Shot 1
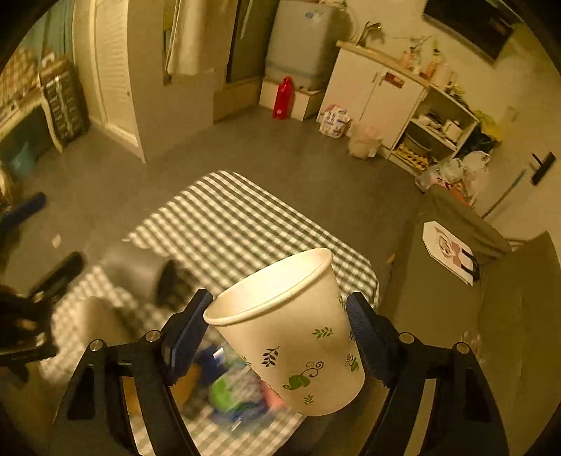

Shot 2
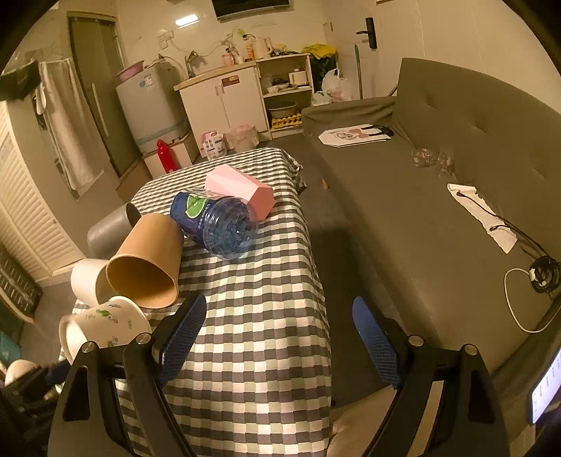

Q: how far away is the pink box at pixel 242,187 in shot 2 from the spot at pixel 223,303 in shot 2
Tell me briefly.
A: Somewhere around 143 mm.
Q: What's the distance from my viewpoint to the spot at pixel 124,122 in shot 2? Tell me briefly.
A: It's about 1415 mm away.
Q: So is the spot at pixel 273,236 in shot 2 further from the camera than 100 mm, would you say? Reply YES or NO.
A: YES.
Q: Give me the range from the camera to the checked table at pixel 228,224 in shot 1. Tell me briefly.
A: Close to 360 mm.
